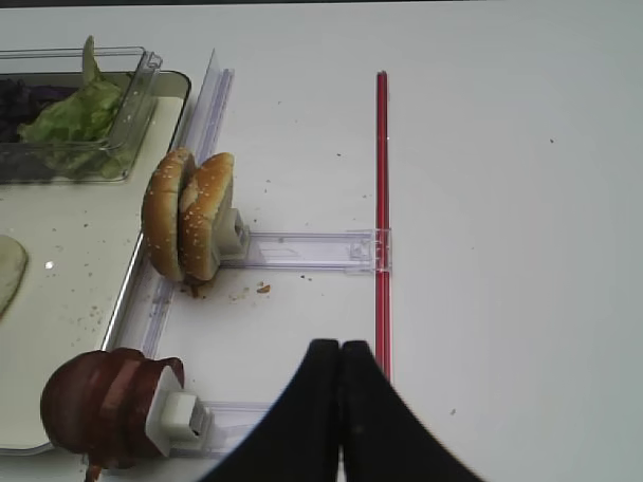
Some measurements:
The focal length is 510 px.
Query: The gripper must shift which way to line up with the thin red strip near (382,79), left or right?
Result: right
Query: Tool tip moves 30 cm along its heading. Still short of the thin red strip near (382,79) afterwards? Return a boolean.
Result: true
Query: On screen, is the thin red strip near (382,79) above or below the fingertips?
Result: above
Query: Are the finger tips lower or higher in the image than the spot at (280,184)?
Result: lower
